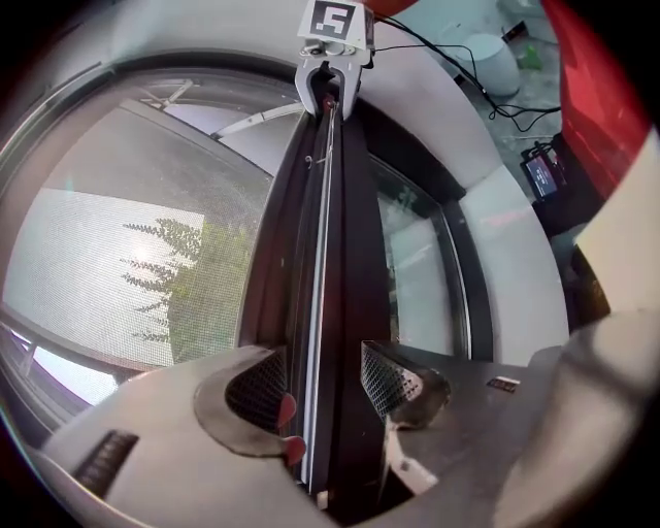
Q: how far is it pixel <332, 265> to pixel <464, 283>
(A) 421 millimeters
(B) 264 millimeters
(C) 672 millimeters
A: C
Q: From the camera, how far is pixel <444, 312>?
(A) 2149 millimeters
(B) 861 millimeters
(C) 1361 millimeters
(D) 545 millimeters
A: D
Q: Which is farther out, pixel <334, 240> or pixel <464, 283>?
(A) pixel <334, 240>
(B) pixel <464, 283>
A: B
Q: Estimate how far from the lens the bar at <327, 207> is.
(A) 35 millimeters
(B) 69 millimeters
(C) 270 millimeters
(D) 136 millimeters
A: D
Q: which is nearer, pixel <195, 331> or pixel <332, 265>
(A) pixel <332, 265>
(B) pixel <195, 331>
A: A
